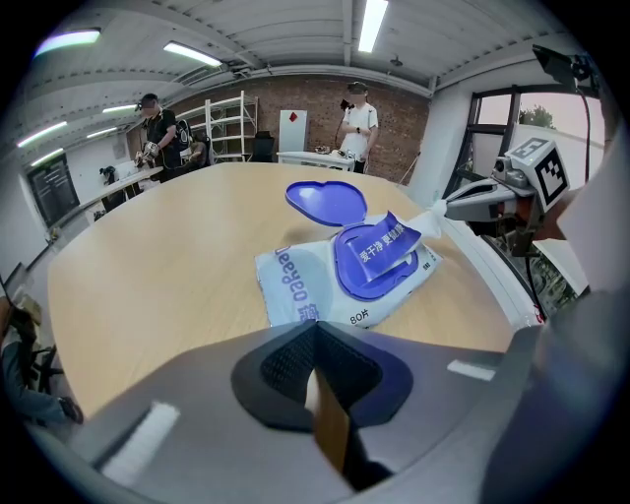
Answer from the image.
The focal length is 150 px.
- Which is the more faraway one, the spot at <205, 175> or the spot at <430, 146>? Tell me briefly.
- The spot at <430, 146> is deeper.
- does the spot at <240, 189> sit closer to the lens than the spot at <231, 198> does
- no
- What's farther from the viewpoint: the spot at <424, 150> or the spot at <396, 318>? Tell me briefly.
- I'd go with the spot at <424, 150>.
- Can you measure the spot at <396, 318> to the spot at <231, 198>? Tell me briefly.
- 40.0 centimetres
